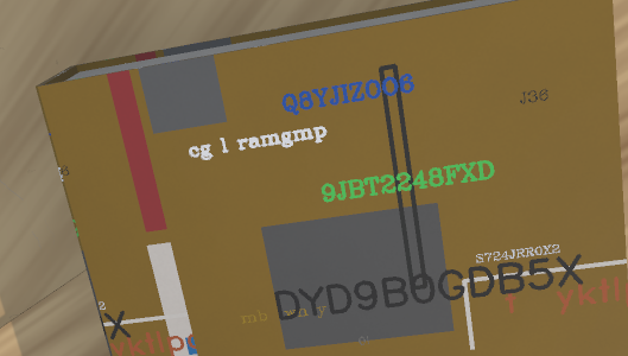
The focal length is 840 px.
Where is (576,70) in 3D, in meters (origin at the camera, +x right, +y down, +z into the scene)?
(0.061, -0.025, 0.205)

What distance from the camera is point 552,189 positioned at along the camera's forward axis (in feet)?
0.702

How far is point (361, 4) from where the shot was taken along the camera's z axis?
233 millimetres

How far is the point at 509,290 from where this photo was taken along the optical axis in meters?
0.223

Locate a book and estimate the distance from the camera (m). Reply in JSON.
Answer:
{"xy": [362, 245], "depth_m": 0.221}

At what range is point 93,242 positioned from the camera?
0.225m

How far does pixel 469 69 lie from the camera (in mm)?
206

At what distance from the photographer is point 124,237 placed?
22.4cm

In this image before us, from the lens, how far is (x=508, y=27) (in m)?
0.203

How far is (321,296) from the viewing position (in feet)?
0.743

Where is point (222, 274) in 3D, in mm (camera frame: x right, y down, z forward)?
(-25, 26, 226)
